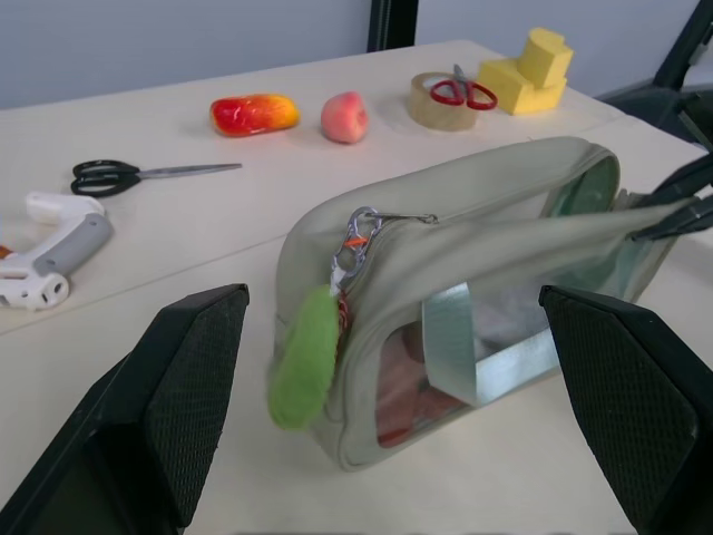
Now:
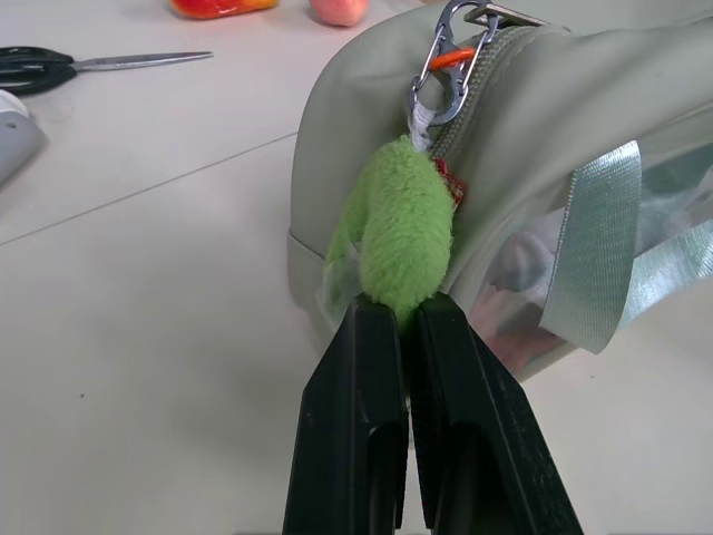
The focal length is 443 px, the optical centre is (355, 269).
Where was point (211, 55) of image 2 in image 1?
[241, 166]
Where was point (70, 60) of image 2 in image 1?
[137, 170]
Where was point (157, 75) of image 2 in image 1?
[199, 181]
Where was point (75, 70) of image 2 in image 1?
[139, 178]
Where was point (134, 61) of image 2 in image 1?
[183, 171]
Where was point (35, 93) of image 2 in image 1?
[109, 195]
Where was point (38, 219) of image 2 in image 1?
[104, 290]
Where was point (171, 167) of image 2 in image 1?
[201, 255]
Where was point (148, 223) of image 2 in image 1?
[180, 297]
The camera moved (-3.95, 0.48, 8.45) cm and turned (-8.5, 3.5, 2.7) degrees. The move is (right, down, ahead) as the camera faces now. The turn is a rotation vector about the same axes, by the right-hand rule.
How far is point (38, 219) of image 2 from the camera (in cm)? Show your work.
In image 1: (104, 290)
Lens distortion: small
Without the rotation = (104, 290) rotated by (8.5, -3.5, -2.7) degrees = (66, 237)
Disparity in x = 66 − 38 = 28 px
Pixels from centre = 66 − 355 = -289 px
Depth = (focal length × move right − pixels from centre × move ahead) ÷ disparity = (443 × (-3.95) − (-289) × 8.45) ÷ 28 = (-1749.85 − (-2442.05)) ÷ 28 = 692.2 ÷ 28 = 24.7 cm
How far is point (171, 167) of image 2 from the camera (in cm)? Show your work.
In image 1: (201, 255)
Lens distortion: small
Without the rotation = (201, 255) rotated by (8.5, -3.5, -2.7) degrees = (165, 196)
Disparity in y = 196 − 167 = 29 px
Pixels from centre = 196 − 269 = -73 px
Depth = (focal length × move down − pixels from centre × move ahead) ÷ disparity = (443 × 0.48 − (-73) × 8.45) ÷ 29 = (212.64 − (-616.85)) ÷ 29 = 829.49 ÷ 29 = 28.6 cm
